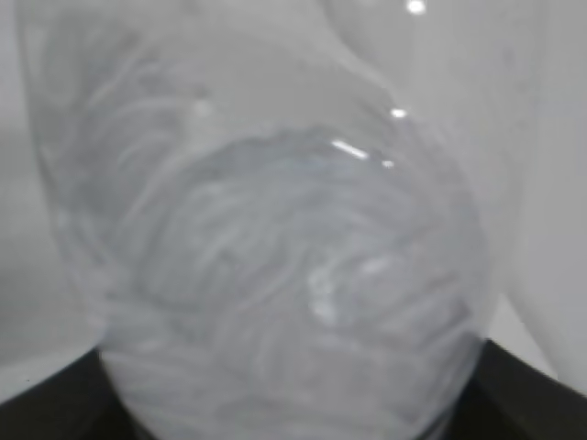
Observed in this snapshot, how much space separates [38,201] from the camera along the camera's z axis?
0.258 m

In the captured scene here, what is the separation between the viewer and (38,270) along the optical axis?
0.236 m

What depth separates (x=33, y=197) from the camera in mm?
257

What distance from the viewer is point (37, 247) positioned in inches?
9.54

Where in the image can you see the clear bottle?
(275,266)

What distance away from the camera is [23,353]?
0.698 ft

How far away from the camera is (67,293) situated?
23.7 cm

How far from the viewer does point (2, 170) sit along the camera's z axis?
0.845 feet
